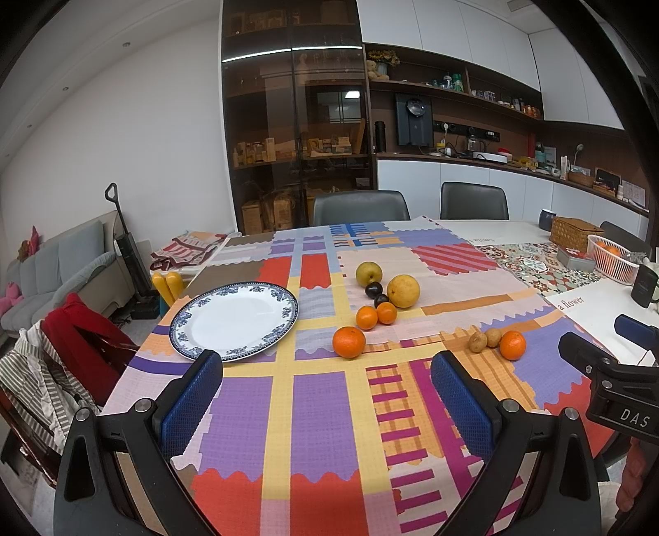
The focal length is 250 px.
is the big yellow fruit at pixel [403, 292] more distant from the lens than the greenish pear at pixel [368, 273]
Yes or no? No.
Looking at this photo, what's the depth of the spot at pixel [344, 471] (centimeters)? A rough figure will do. Around 17 cm.
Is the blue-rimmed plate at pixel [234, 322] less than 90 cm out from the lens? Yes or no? Yes.
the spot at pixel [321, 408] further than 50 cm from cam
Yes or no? No.
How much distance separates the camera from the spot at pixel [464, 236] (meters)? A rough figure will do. Around 0.69 m.
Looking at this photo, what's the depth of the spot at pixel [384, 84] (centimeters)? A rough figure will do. Around 120 cm.
